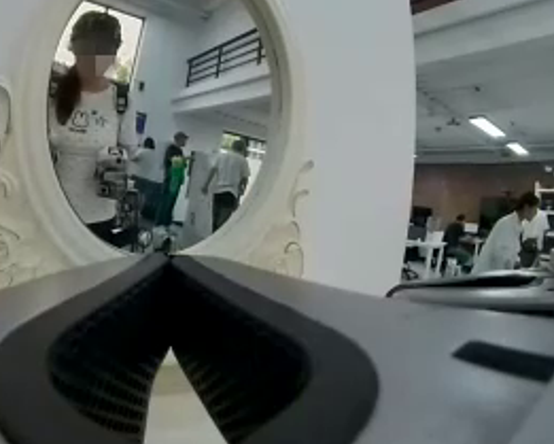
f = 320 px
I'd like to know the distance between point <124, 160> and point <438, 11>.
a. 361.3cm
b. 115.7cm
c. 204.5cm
a
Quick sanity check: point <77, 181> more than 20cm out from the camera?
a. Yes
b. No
a
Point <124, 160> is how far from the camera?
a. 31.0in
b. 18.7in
b
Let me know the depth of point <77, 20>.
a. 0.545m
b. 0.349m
b
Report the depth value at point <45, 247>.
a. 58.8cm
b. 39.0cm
b
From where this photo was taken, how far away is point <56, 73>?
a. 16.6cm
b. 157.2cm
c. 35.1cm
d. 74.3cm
c
